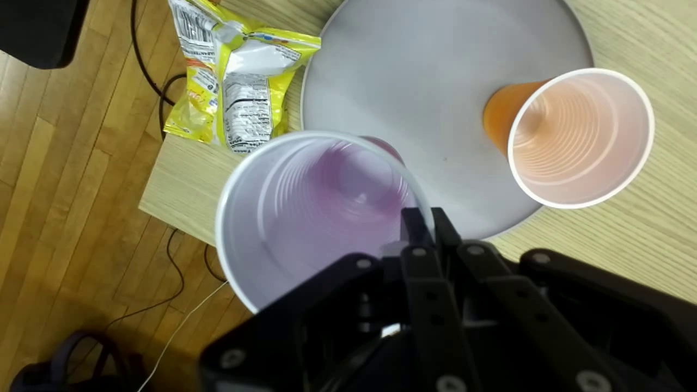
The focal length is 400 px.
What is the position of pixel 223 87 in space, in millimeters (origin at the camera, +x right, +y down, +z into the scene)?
(-100, -86, 313)

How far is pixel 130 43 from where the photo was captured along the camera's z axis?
111.0 cm

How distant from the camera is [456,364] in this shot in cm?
7.4

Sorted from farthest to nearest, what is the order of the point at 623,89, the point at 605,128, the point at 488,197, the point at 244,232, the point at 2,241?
the point at 2,241, the point at 488,197, the point at 605,128, the point at 623,89, the point at 244,232

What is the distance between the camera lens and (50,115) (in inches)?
47.29

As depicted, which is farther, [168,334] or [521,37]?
[168,334]

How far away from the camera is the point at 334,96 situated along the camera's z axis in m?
0.375

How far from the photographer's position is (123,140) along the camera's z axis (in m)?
1.210

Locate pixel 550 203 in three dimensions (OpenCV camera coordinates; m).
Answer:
(0.143, 0.005, 0.286)

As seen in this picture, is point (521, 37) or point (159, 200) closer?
point (521, 37)

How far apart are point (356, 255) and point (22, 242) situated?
1.686 m

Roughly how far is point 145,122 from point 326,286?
4.129 feet

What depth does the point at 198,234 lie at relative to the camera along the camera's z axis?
44.3 cm

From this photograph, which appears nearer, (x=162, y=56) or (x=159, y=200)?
(x=159, y=200)

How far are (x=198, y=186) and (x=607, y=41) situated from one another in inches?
16.27

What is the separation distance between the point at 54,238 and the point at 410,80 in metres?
1.470

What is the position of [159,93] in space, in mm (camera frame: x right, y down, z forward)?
(-551, -296, 1148)

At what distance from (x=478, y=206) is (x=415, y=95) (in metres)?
0.127

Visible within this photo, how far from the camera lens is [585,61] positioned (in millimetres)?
352

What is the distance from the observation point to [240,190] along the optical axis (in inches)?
6.61

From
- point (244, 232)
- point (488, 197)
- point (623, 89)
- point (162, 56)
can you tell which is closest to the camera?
point (244, 232)

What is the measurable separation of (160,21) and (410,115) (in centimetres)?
99.0

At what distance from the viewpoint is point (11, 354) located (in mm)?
1548
